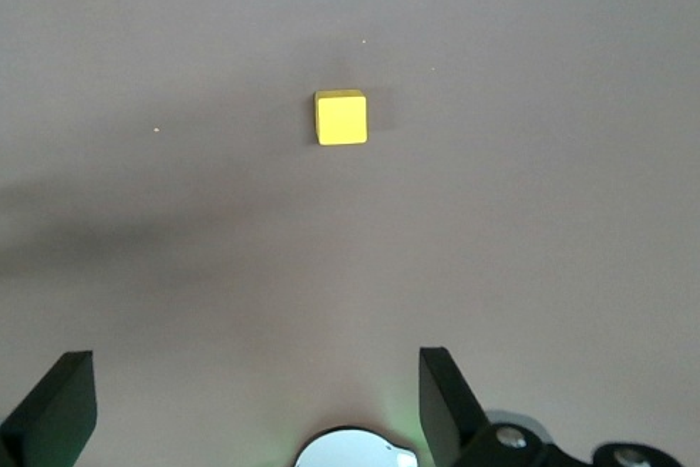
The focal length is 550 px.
Tell me whether the jaws would still fall short of the yellow block once pushed 8.6 in along their axis. (yes/no)

Yes.

Up or down relative to the camera picture to get the arm pointing at the yellow block?

up

Is the yellow block leftward or rightward of the gripper?

right

